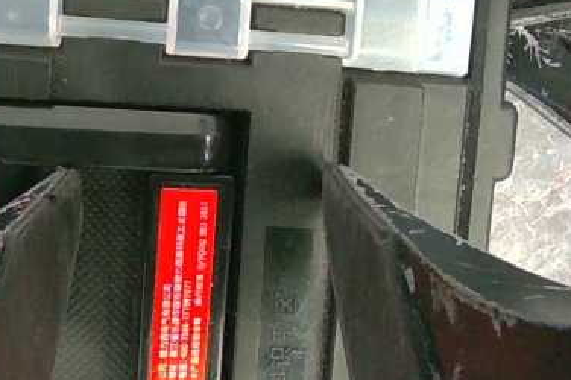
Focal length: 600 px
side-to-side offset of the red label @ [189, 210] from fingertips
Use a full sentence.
The lateral move that lines the hand up with the red label is 0.3 cm to the left.

